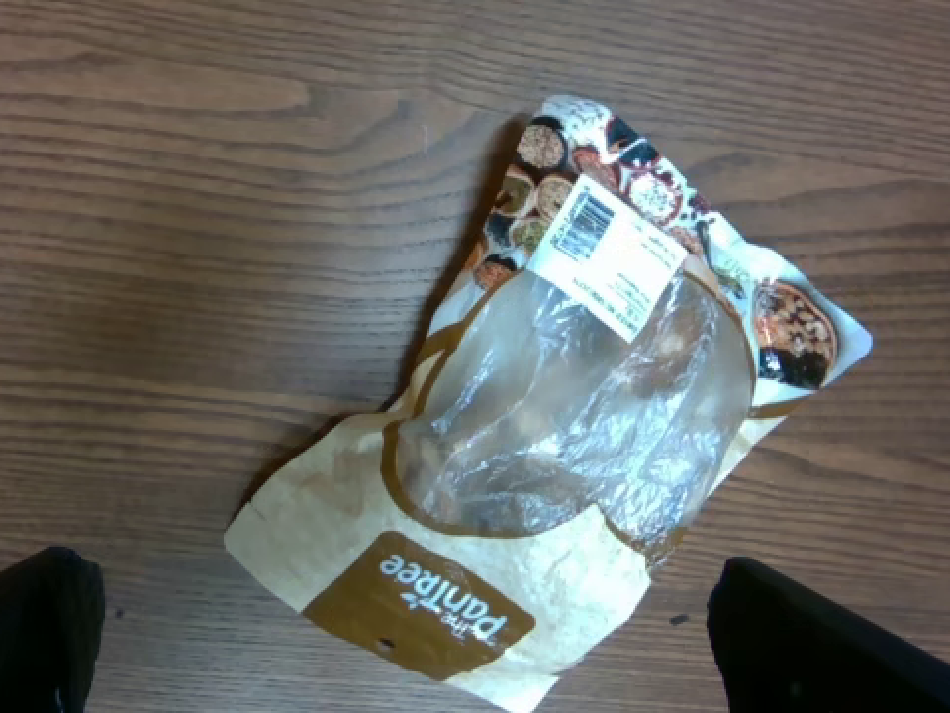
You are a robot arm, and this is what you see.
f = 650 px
Can you estimate how wide the white label at (606, 256) actually is?
~4.4cm
Tell me the distance between the camera and the bag at (462, 533).
~22.1cm
depth from camera for the white label at (606, 256)
~21.6cm
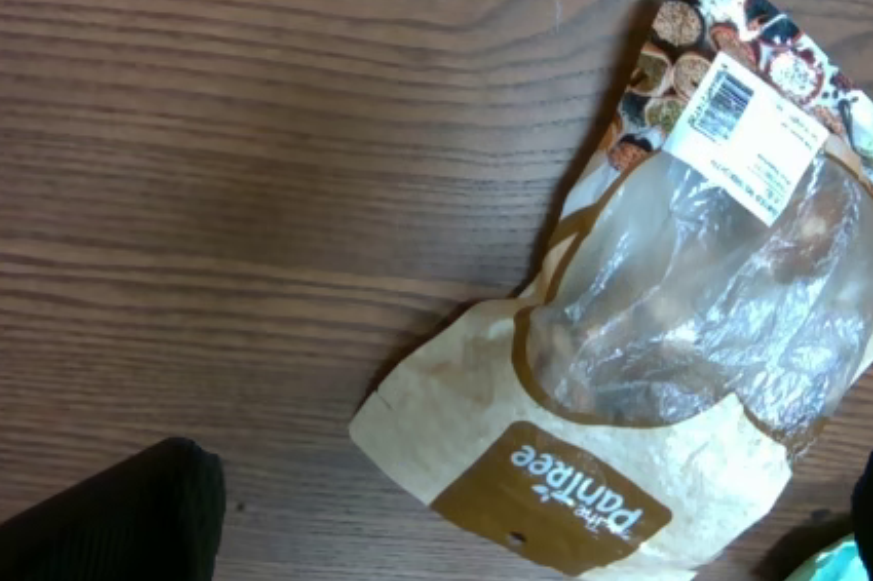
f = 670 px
Can you estimate how wide the white sticker at (746, 138) actually is?
~4.4cm
Tell me the distance between the camera and the bag at (596, 421).
~22.2cm
depth from camera for the white sticker at (746, 138)
~21.6cm
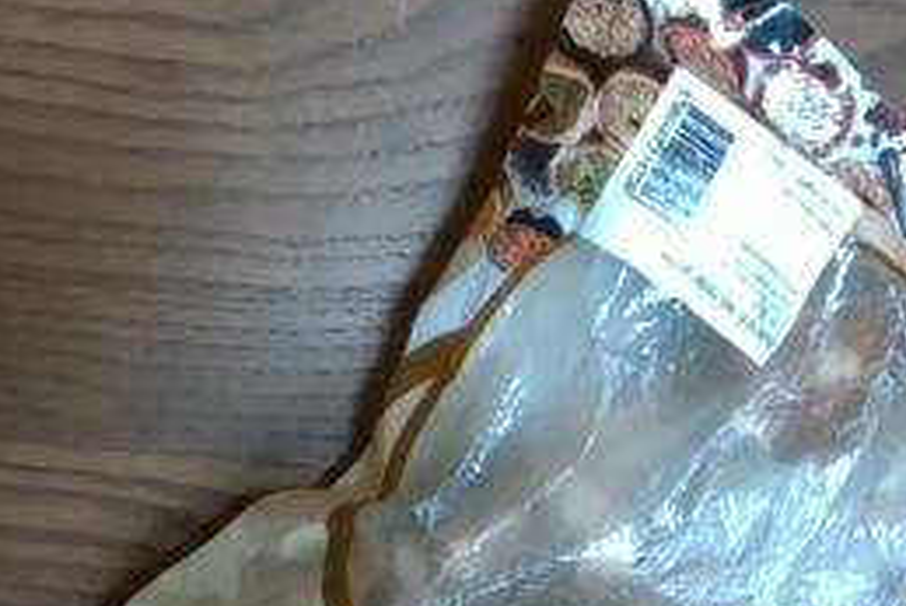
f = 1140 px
Can you estimate how wide the white barcode sticker at (722, 215) actually is?
~4.6cm
Tell me the distance between the camera and the white barcode sticker at (722, 215).
~22.1cm
